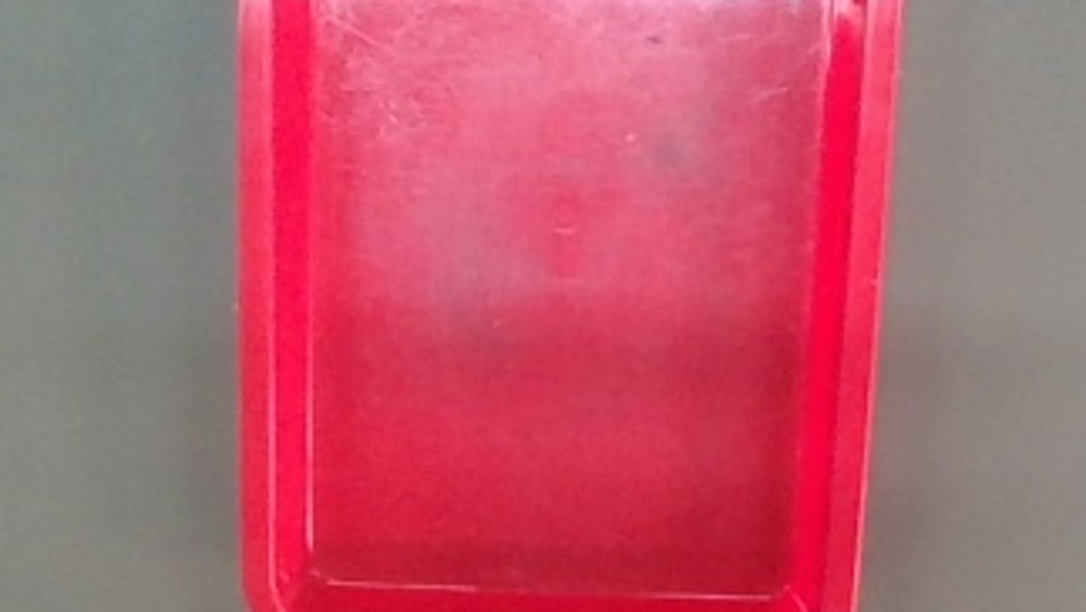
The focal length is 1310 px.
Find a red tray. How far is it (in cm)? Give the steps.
Location: (563, 122)
Edge pixels: (243, 259), (878, 286)
Apparent span = sqrt((878 - 243)**2 + (286 - 259)**2) = 636 px
True span ~ 26.2 cm
Distance = focal length * true span / apparent span = 1310 * 26.2 / 636 = 54.0 cm
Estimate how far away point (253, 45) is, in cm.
52.0
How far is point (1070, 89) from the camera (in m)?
0.555
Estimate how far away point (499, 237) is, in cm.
56.2
